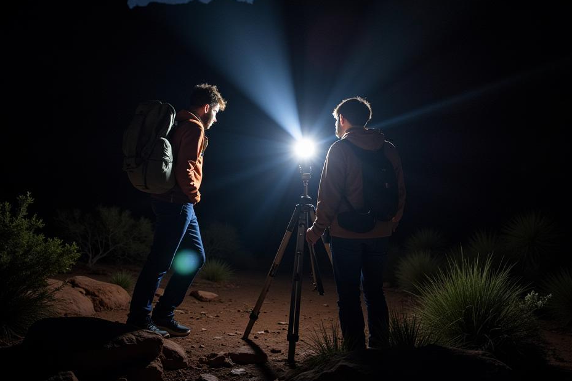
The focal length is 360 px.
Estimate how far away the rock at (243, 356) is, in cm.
287.9
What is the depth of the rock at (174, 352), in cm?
264.1
